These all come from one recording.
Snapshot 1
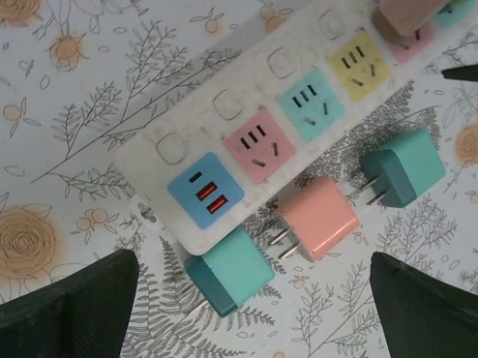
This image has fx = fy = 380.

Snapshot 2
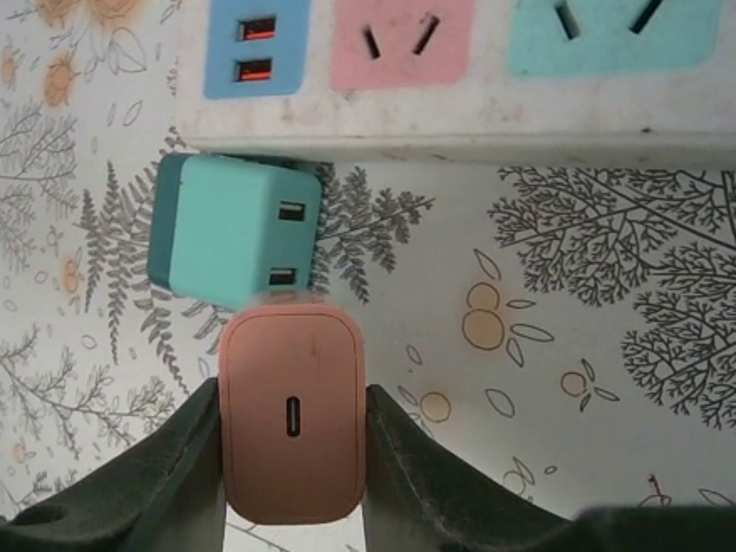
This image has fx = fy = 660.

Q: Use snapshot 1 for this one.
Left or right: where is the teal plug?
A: Right
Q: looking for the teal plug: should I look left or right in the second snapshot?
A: Left
